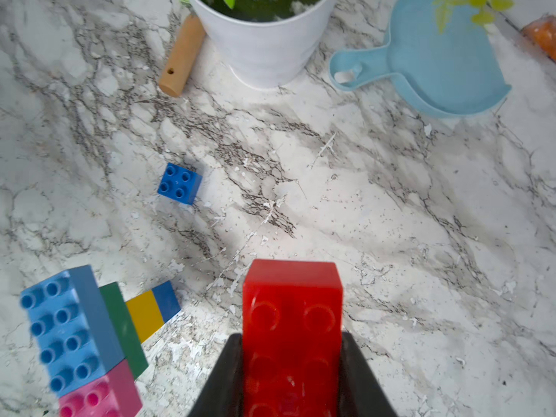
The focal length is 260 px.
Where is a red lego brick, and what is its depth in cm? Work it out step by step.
Pixel: (293, 292)
Edges: (243, 347), (340, 347)
Apparent size = 340 - 243 = 97 px
Real size: about 3.0 cm
Distance from the camera = focal length * real size / apparent size = 260 * 3.0 / 97 = 8.0 cm
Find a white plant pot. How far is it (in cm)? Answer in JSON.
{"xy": [267, 51], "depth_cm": 20.0}
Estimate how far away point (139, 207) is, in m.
0.275
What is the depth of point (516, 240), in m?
0.282
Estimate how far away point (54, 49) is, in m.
0.286
